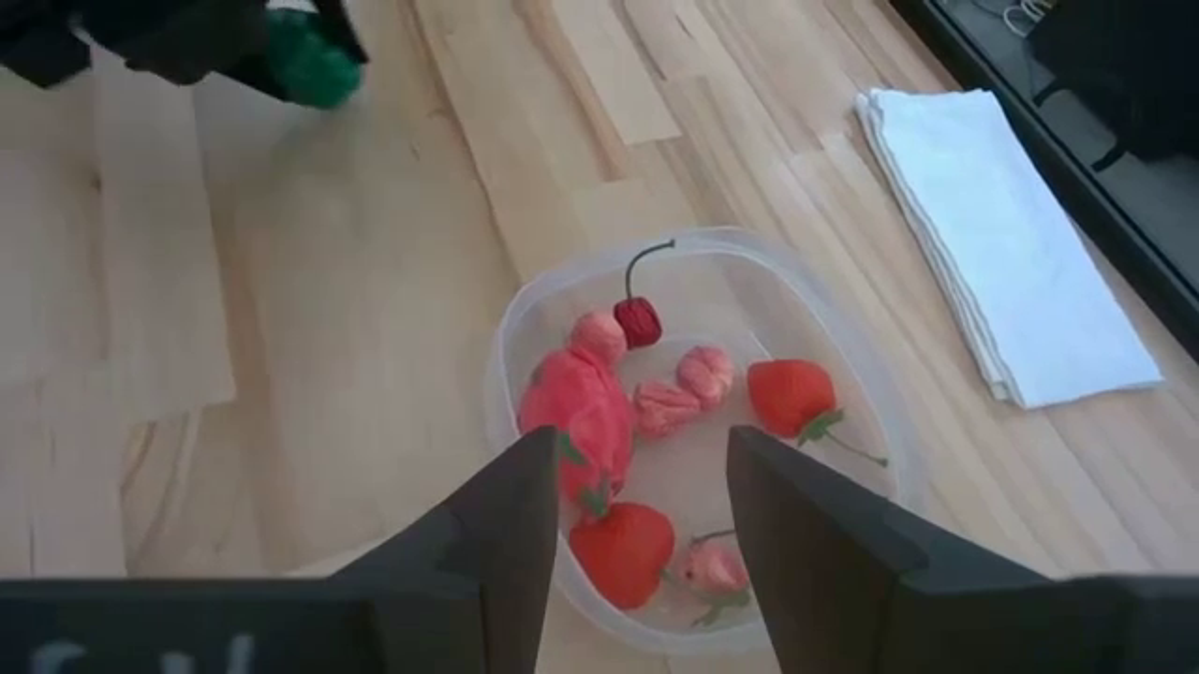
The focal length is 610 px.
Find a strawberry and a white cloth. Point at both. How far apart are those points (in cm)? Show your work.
Strawberry: at (622, 543), depth: about 22.9 cm
White cloth: at (1051, 336), depth: about 35.0 cm
Offset across the image: about 26.9 cm
Depth offset = 35.0 - 22.9 = 12.1 cm
Straight-line distance = sqrt(offset across the image^2 + depth offset^2) = sqrt(26.9^2 + 12.1^2) = 29.5 cm
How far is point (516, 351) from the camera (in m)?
0.26
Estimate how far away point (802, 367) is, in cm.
28.1
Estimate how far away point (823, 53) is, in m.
0.46
